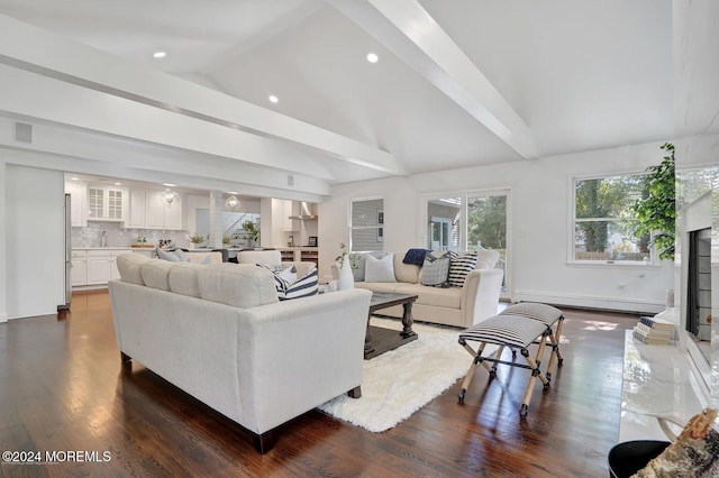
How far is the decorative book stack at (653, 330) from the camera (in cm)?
327.0
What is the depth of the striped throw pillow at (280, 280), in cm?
222.1
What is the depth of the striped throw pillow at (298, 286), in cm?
213.4
